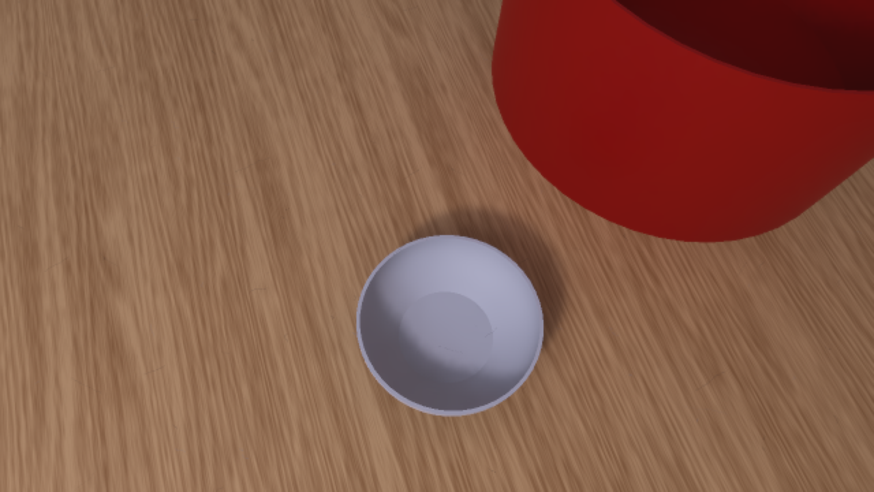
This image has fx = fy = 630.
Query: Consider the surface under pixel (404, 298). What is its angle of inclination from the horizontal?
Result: ~31 deg.
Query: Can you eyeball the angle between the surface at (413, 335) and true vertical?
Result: ~90 deg.
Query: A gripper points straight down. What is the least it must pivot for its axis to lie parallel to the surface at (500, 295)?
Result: ~49 deg.
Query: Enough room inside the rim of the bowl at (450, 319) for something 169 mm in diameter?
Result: No.
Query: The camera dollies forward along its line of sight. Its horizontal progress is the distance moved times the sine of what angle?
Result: ~26 deg.
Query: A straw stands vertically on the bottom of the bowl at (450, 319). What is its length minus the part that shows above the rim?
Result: ~24 mm.
